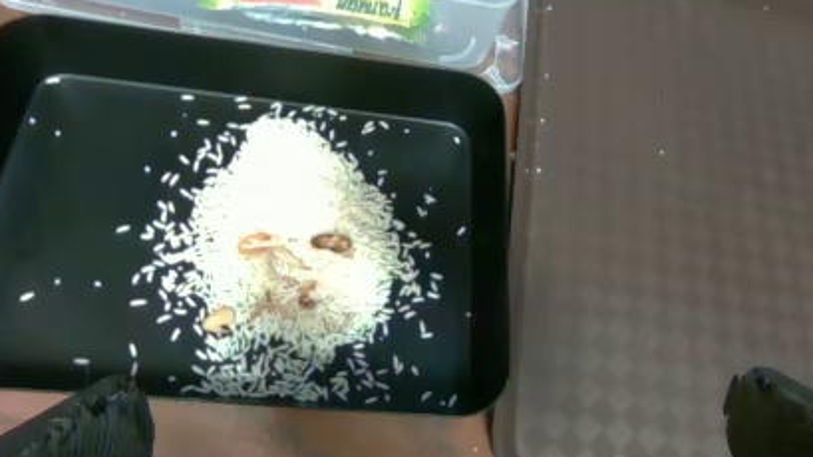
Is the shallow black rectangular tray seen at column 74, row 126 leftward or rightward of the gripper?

left

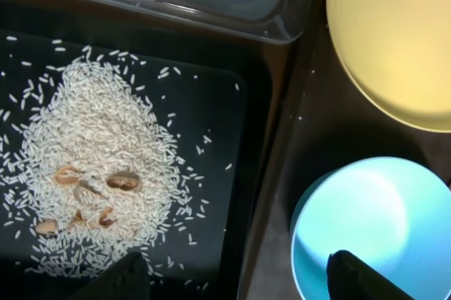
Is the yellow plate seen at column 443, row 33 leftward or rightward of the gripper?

right

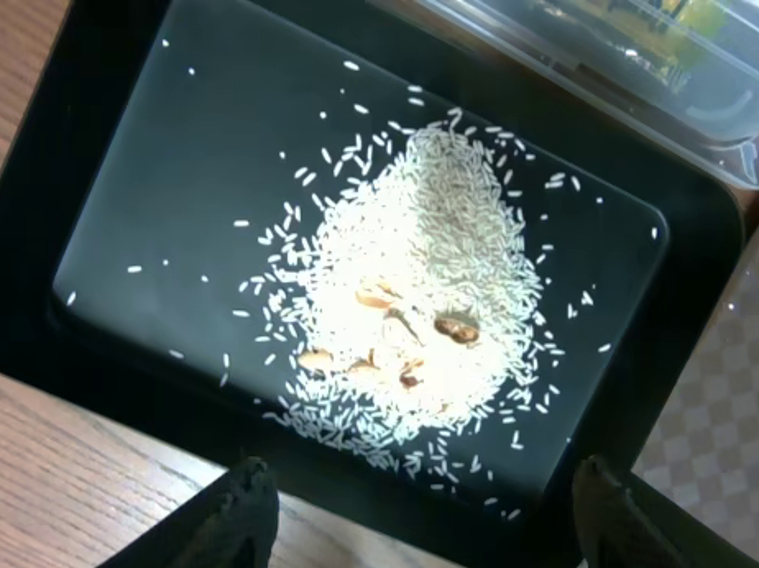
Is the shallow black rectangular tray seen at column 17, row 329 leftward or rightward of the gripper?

left

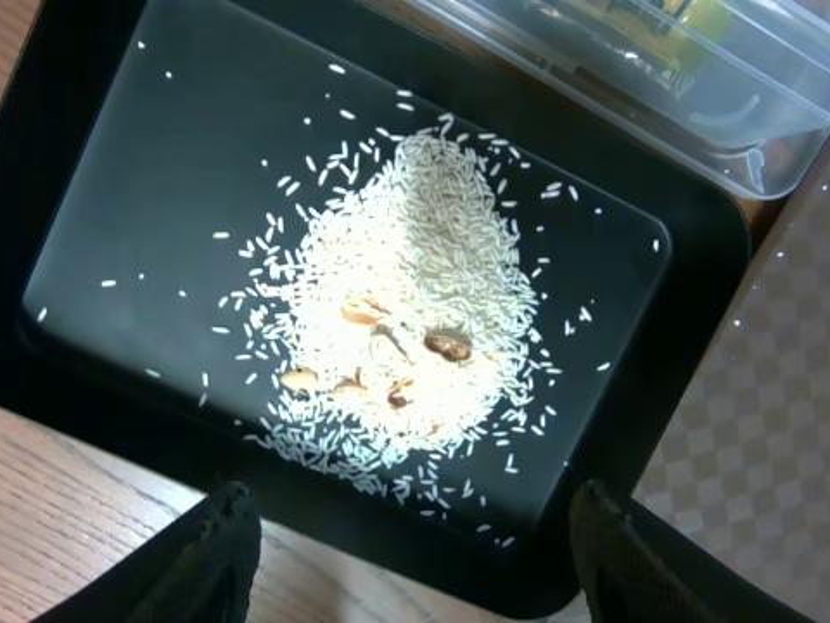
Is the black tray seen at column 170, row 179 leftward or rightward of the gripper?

left

